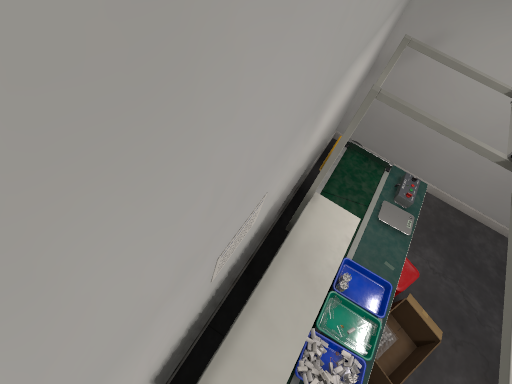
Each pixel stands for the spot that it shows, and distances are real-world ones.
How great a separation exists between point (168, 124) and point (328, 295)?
4.987 ft

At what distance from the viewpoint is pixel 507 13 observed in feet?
6.895

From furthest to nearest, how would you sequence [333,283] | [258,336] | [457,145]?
[457,145] → [333,283] → [258,336]

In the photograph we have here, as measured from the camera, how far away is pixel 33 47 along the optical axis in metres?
0.130

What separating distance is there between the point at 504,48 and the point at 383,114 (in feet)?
3.212

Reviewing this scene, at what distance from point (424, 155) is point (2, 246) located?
340.0 centimetres

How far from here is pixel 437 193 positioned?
324.9 cm

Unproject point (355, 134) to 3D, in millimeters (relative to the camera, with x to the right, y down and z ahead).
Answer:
(1026, -593, 3302)

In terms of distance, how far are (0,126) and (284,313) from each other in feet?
4.098

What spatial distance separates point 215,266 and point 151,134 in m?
0.765

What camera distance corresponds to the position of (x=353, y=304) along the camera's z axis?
160.0 cm

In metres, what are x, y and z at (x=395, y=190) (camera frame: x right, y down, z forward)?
(0.943, -0.010, 2.162)

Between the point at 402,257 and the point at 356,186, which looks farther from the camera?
the point at 356,186

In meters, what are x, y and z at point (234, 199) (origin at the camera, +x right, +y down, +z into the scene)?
(-0.045, 0.016, 0.664)

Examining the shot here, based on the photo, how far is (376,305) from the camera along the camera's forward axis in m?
1.665

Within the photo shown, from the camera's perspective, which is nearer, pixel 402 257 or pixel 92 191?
pixel 92 191

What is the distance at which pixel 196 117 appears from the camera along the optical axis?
0.296 metres

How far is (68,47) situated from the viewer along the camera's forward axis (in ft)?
0.470

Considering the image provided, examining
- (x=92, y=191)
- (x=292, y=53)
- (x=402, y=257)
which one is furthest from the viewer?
(x=402, y=257)

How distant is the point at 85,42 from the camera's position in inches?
5.89

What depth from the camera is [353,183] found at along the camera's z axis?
2129 millimetres

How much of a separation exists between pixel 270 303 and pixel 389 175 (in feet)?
4.643

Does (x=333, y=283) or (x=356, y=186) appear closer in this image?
(x=333, y=283)
